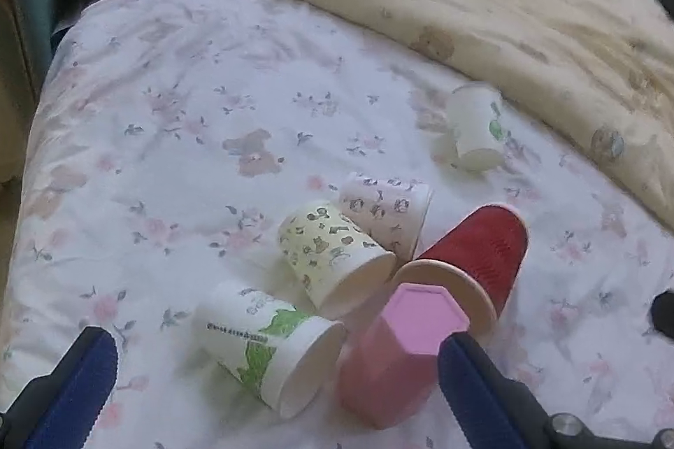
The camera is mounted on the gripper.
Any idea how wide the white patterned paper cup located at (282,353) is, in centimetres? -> Probably around 5.6 centimetres.
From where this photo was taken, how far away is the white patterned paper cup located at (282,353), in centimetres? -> About 23.2 centimetres from the camera.
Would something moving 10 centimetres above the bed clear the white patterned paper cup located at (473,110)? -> Yes
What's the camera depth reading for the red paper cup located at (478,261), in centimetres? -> Approximately 27.4 centimetres.
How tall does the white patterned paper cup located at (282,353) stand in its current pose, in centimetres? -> I'd say 6.3 centimetres.
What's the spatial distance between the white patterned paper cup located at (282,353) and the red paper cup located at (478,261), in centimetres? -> It's about 15.0 centimetres.
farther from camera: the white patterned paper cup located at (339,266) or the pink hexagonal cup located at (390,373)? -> The white patterned paper cup sits farther back.
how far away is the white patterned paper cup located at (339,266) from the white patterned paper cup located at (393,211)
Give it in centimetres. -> That's roughly 7.6 centimetres.
